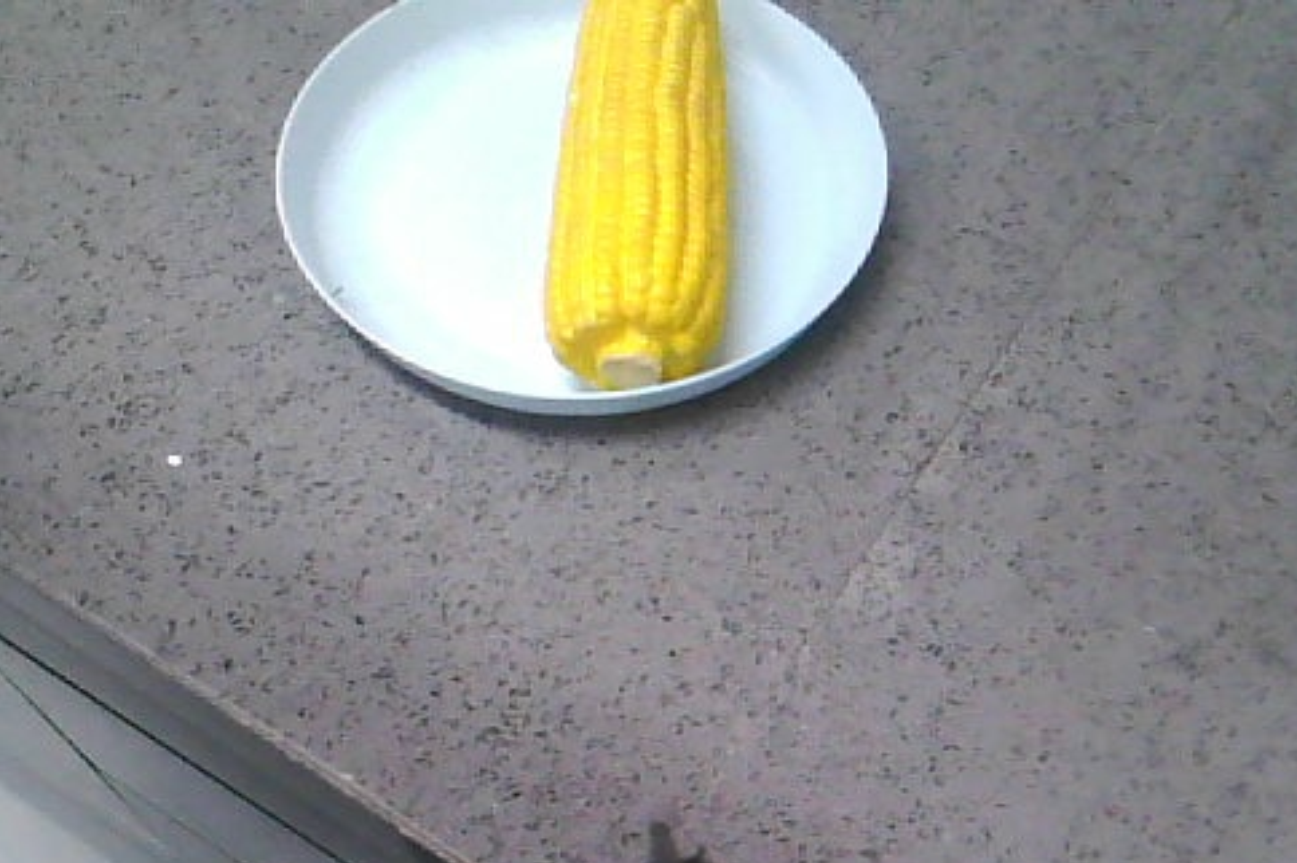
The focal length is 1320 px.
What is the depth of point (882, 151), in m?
0.403
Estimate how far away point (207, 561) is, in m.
0.356
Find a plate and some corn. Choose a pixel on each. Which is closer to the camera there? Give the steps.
Plate: pixel (416, 154), depth ≈ 42.4 cm
Corn: pixel (636, 274), depth ≈ 34.7 cm
Comparison: 34.7 < 42.4
Closer: corn
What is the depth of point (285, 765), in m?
0.342
